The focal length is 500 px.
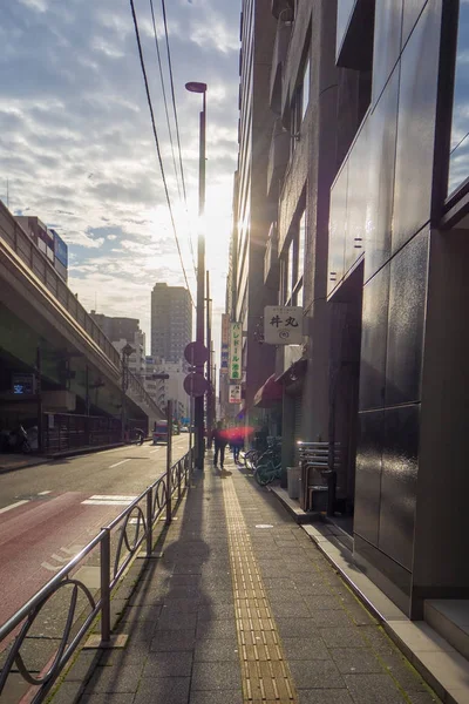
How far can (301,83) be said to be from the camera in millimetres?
14602

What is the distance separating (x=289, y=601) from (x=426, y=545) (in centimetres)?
164

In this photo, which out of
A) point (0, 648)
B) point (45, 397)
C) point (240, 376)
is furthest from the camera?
point (240, 376)

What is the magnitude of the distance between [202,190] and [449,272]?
51.4 feet

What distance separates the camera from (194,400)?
17688 mm

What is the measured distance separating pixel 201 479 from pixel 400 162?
1252 cm

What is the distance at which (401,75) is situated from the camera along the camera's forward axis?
5.25 meters

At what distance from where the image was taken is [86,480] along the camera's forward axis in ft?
49.4

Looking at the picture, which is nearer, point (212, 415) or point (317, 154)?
point (317, 154)

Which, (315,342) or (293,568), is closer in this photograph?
(293,568)

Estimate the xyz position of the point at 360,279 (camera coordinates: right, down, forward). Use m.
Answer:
(1.97, -1.13, 7.77)

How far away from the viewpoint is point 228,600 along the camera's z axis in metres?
5.04

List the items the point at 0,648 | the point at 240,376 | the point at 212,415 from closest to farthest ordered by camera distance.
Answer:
the point at 0,648 < the point at 240,376 < the point at 212,415

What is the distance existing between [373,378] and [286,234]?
1127 centimetres

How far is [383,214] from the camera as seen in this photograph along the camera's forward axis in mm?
5723

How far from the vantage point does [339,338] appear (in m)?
9.80

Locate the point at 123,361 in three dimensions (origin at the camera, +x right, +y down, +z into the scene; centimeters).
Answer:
(-741, 67, 3328)

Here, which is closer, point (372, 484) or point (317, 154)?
point (372, 484)

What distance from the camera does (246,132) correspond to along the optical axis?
40031 mm

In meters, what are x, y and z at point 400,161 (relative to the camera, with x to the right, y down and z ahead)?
(1.73, -1.98, 5.18)

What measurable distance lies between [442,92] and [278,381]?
1124 cm

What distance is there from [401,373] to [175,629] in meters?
3.10

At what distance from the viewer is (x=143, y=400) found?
45.0m
